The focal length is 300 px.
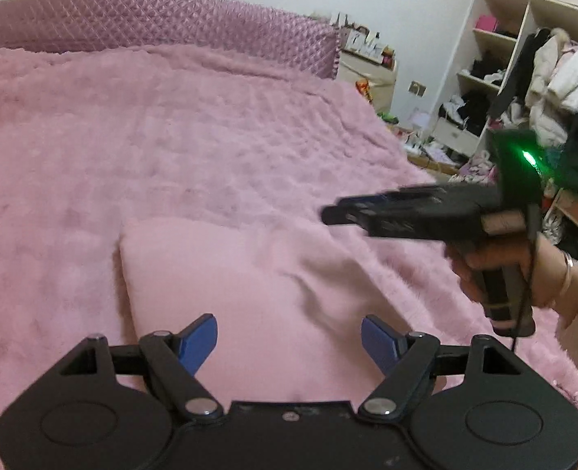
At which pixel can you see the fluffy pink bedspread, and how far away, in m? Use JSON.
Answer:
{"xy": [141, 142], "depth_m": 0.649}

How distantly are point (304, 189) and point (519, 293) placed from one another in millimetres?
508

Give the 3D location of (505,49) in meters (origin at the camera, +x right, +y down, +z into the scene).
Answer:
(1.843, -1.610, 1.739)

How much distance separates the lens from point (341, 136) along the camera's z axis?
1.11 m

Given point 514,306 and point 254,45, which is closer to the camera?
point 514,306

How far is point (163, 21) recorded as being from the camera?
1.12m

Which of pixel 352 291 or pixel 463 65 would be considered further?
pixel 463 65

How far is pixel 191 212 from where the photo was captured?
474 mm

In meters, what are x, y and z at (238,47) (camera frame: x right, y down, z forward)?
(-0.257, -0.960, 1.341)

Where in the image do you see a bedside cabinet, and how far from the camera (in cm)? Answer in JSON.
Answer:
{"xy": [369, 72], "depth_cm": 166.6}

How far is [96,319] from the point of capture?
0.26 m

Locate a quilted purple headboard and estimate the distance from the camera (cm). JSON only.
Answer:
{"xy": [153, 23], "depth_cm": 110.8}

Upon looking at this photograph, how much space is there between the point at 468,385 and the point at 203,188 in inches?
21.14

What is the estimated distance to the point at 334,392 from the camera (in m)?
0.22

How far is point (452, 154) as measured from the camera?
2291 millimetres

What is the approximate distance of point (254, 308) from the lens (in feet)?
0.85

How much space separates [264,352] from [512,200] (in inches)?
8.44

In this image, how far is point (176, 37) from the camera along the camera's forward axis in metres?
1.19

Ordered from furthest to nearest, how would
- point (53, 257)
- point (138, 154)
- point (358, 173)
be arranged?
1. point (358, 173)
2. point (138, 154)
3. point (53, 257)

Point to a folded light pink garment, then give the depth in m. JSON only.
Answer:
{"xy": [218, 281], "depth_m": 0.278}

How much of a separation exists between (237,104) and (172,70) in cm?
34.8
